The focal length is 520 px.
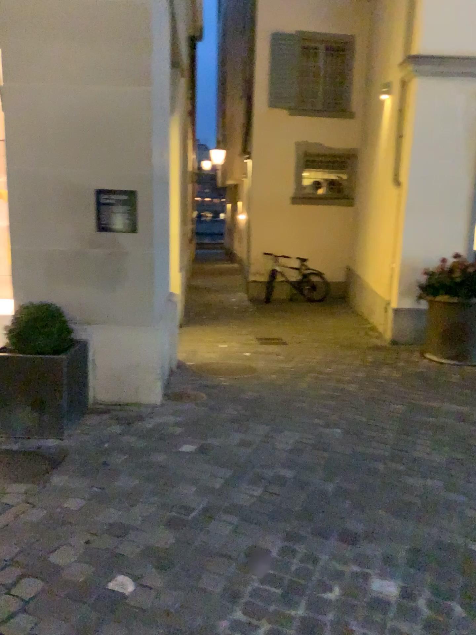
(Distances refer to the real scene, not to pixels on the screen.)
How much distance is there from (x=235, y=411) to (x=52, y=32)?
2797mm

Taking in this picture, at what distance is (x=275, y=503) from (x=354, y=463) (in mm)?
691

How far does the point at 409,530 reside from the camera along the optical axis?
233 cm

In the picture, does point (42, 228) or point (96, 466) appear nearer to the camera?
point (96, 466)

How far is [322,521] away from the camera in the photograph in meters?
2.38

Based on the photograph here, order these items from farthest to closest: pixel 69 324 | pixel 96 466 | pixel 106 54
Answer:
pixel 69 324
pixel 106 54
pixel 96 466

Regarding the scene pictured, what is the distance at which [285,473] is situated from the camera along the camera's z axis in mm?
2838

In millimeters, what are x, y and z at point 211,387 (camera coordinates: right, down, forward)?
(-218, 633, 4328)

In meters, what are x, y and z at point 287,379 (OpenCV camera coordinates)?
(0.45, 0.62, 4.66)

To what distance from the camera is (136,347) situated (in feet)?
12.1

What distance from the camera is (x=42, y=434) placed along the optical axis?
10.2 feet

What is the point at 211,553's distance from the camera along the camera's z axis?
209 cm

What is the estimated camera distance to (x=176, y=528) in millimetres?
2252

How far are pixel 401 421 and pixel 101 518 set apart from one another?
89.5 inches

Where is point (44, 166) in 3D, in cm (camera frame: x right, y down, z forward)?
(-128, -96, 348)

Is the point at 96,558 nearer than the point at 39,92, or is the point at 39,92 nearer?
the point at 96,558

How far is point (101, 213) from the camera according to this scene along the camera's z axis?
352 cm

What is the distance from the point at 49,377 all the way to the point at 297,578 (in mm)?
1884

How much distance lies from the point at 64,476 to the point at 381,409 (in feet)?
7.78

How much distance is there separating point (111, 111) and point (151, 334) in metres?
1.51

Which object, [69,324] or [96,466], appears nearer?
[96,466]

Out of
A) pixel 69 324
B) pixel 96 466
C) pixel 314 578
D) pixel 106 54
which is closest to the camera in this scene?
pixel 314 578

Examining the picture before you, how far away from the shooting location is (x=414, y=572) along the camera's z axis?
2025 millimetres
